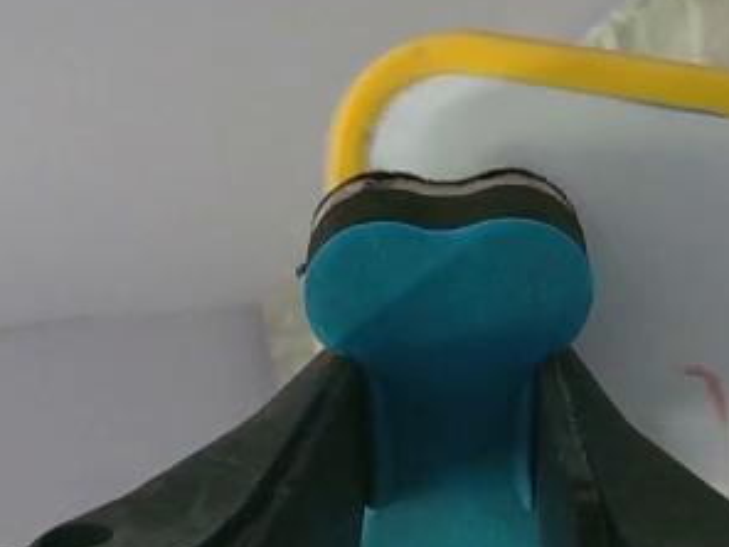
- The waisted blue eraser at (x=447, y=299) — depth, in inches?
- approximately 5.0in
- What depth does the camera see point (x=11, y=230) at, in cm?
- approximately 49.9cm
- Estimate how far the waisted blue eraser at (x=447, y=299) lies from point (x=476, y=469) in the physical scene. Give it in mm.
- approximately 27mm
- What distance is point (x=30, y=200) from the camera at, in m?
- approximately 0.455m
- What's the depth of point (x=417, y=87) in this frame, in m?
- approximately 0.137m
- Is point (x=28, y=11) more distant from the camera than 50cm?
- no
